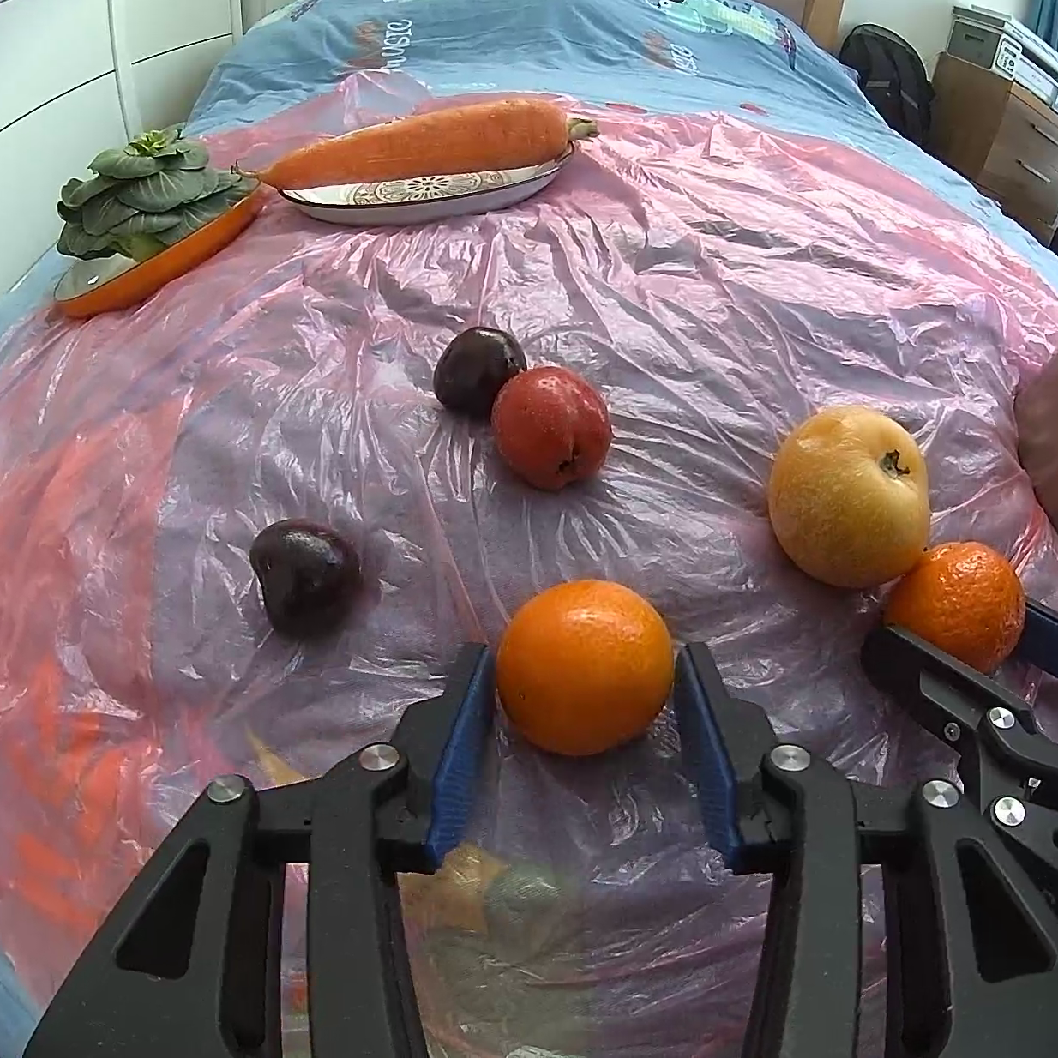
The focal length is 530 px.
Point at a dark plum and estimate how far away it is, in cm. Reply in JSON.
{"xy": [477, 370], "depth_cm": 14.7}
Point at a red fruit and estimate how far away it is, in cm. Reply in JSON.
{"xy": [550, 426], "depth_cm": 13.1}
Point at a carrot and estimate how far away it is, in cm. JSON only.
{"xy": [424, 143], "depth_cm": 23.5}
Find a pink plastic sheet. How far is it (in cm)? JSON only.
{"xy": [750, 287], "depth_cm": 19.3}
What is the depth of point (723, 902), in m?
0.090
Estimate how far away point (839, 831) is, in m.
0.058
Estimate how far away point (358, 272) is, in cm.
19.7
